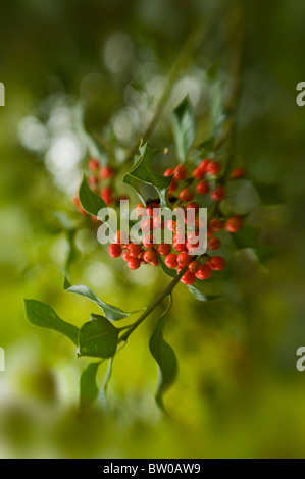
- How far is the green leaf at x=163, y=359 from where the picture was taken?
- Around 35.6 cm.
- The spot at pixel x=110, y=166 nearer to the lens than the clustered red fruit at x=179, y=200? (Y/N)
- N
- Where along the depth axis is the spot at pixel x=156, y=233, counting from the camera?
- 35.0 cm from the camera.
- Can you tell how far the spot at pixel x=46, y=384 is from the camera?
- The spot at pixel x=46, y=384 sits about 53.8 cm away.
- How far off is the clustered red fruit at x=179, y=200 from the green leaf at x=163, y=359?
- Estimated: 9.4 cm.
